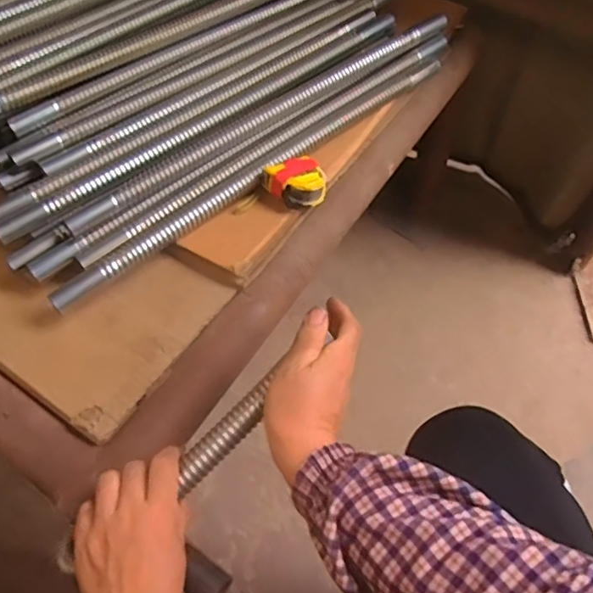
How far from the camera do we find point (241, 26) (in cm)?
76.8

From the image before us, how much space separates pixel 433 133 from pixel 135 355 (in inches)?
33.86

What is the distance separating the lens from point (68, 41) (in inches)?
27.29

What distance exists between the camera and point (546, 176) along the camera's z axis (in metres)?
1.099

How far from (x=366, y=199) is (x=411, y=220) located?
52.1 centimetres

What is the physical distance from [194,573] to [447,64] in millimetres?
721

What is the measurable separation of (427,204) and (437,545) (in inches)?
36.56

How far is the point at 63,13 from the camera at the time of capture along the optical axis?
0.712m

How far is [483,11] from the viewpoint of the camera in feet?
3.127

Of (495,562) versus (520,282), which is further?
(520,282)

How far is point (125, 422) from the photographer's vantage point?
51.5 centimetres

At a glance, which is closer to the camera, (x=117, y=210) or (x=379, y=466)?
(x=379, y=466)

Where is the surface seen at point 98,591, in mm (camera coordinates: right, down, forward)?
(-138, 206, 408)

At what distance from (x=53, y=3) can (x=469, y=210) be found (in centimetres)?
86.4

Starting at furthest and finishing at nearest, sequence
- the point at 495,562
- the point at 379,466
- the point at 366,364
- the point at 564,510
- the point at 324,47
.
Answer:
the point at 366,364 → the point at 324,47 → the point at 564,510 → the point at 379,466 → the point at 495,562

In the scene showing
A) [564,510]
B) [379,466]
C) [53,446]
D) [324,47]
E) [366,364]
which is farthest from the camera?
[366,364]

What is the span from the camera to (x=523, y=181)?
115.4 cm

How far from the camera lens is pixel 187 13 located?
2.488ft

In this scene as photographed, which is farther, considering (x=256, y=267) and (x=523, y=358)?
(x=523, y=358)

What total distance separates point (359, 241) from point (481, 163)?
34.0 cm

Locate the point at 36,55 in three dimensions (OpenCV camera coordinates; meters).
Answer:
(-0.313, -0.290, 0.666)

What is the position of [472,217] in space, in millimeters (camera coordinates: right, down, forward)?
(374, -169, 1206)

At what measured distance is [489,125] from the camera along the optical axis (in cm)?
113.2
